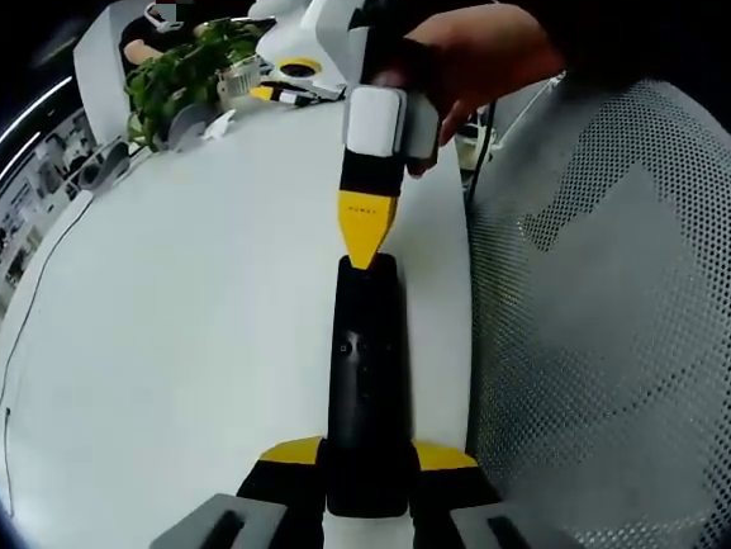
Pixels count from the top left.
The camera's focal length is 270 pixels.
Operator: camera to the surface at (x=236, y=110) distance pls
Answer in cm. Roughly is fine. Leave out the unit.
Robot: 49
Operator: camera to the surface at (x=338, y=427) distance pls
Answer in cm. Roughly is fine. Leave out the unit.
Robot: 10
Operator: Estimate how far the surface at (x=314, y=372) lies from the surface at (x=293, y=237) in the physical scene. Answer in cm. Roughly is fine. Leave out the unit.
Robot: 11
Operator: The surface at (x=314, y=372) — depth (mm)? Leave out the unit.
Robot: 134
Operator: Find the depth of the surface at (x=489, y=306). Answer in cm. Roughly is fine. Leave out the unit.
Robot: 16
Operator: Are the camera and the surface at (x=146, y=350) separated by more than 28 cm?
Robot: no
